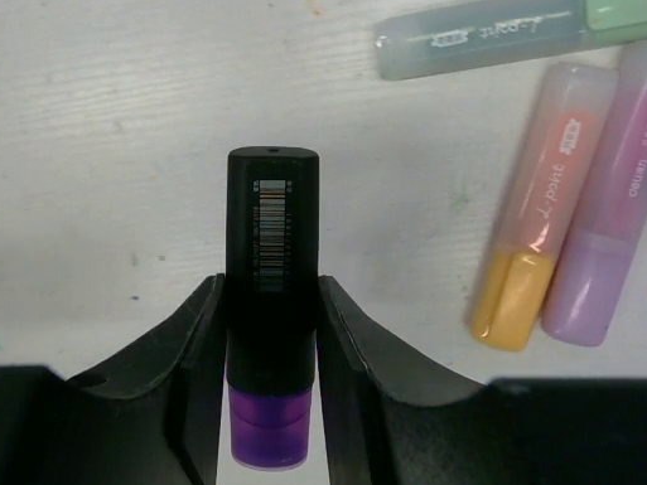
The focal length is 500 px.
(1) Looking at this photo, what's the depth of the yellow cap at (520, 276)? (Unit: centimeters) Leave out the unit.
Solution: 19.3
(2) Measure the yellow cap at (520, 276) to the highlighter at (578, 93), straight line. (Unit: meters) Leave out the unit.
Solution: 0.072
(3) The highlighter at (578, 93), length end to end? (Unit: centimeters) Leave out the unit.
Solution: 11.5
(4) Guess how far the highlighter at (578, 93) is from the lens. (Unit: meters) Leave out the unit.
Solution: 0.181
